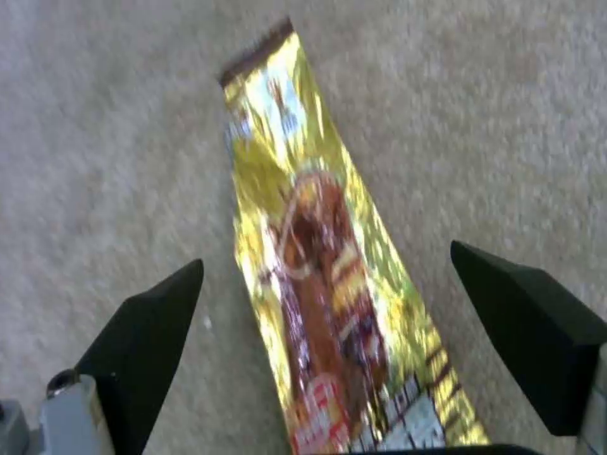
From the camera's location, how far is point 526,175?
6.19 inches

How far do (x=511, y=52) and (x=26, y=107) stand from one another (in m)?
0.301

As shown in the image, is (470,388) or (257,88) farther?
(257,88)

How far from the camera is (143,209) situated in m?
0.172

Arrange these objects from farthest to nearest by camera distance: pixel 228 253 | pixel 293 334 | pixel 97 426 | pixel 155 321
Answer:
pixel 228 253 > pixel 293 334 > pixel 155 321 > pixel 97 426

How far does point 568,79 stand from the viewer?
0.560 ft

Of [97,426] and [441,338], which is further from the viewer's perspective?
[441,338]

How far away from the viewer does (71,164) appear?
18.5 cm

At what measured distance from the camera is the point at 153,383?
8.7 cm

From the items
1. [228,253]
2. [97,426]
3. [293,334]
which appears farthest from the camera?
[228,253]

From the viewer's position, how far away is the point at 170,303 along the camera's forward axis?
0.099 metres

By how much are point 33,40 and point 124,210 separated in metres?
0.137

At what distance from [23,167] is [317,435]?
8.17 inches

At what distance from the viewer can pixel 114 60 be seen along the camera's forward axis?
20.6 centimetres

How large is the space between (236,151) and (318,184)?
44mm

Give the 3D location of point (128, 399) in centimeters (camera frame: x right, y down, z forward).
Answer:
(-4.3, 3.2, 7.6)

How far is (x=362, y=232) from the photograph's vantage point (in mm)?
143

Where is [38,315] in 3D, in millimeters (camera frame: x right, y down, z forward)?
(-137, 36, 160)

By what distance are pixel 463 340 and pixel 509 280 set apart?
0.052 metres

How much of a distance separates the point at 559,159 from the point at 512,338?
4.17 inches

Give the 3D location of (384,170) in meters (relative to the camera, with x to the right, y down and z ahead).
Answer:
(0.043, -0.021, 0.166)

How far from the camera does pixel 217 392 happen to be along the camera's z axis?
0.465 ft

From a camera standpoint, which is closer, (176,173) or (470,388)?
(470,388)
